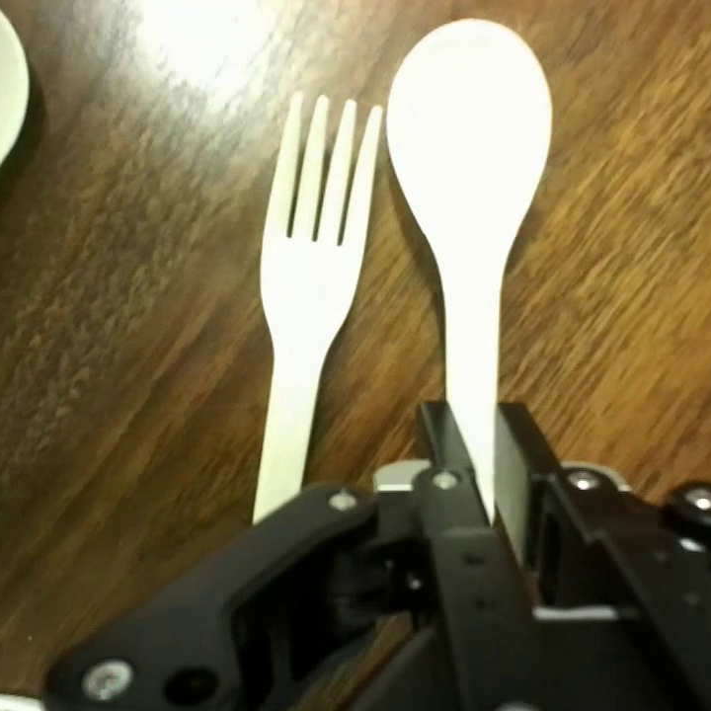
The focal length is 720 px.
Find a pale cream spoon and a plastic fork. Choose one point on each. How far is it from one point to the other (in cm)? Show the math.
Pale cream spoon: at (470, 127), depth ≈ 17.0 cm
Plastic fork: at (312, 286), depth ≈ 17.7 cm
Gap across the image ≈ 5.2 cm
Depth gap = 17.7 - 17.0 = 0.7 cm
Distance = √(gap across the image² + depth gap²) = √(5.2² + 0.7²) = 5.2 cm
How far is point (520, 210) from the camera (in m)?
0.172
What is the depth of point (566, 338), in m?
0.189
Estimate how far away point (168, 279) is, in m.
0.178
